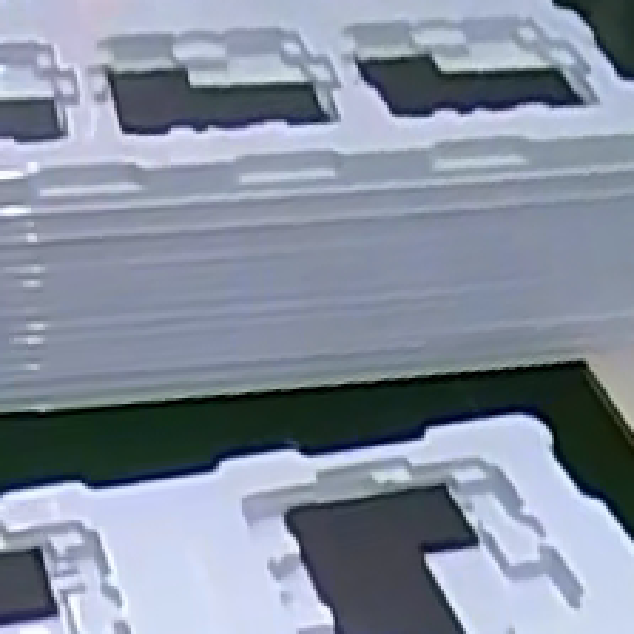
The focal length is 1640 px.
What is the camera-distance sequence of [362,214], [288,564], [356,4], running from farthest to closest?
1. [356,4]
2. [362,214]
3. [288,564]

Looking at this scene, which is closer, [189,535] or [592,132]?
[189,535]

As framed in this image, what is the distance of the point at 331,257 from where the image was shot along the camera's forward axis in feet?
1.927

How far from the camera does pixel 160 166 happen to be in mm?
570

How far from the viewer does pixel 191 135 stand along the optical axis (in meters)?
0.579

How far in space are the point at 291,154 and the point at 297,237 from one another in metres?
0.029

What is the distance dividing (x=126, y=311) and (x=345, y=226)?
8.4 centimetres

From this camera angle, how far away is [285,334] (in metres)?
0.603

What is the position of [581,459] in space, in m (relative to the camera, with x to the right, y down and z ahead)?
(0.089, 0.048, 0.556)

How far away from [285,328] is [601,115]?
0.446ft

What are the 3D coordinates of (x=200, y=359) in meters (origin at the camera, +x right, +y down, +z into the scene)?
(-0.043, 0.016, 0.602)

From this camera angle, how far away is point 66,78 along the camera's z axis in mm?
625

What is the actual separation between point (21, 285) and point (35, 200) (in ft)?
0.108

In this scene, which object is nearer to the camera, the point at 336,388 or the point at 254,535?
the point at 254,535

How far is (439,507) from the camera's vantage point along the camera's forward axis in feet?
1.817

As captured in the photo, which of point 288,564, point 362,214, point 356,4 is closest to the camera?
point 288,564

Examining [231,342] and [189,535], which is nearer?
[189,535]

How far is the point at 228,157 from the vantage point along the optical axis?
0.574 metres

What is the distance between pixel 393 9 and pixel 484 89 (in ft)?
0.227

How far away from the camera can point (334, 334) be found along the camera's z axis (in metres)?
0.607

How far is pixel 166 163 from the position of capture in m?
0.572

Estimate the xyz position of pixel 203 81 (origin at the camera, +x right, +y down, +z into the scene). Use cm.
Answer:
(-4.4, -9.1, 63.8)

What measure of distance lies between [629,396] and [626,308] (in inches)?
1.64
